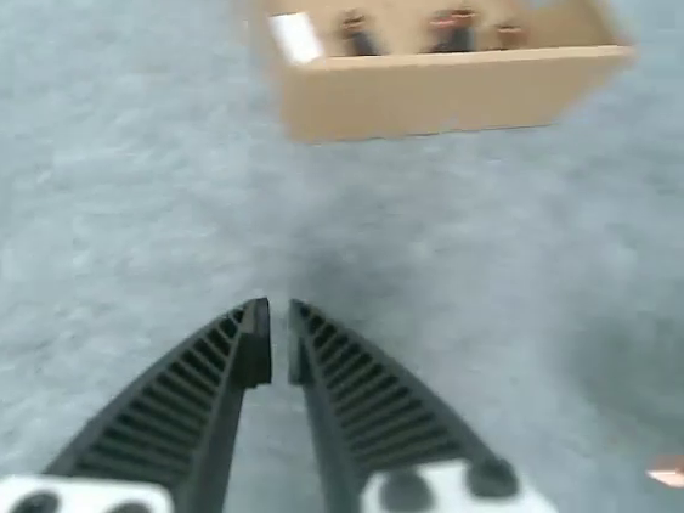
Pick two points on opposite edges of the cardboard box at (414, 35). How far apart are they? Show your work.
Physical size ≈ 20.9 cm
Edge pixels: (258, 35), (621, 35)
Size in the image = 621 − 258 = 363 px
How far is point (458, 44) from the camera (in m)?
0.353
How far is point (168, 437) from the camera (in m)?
0.088
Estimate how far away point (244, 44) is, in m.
0.339
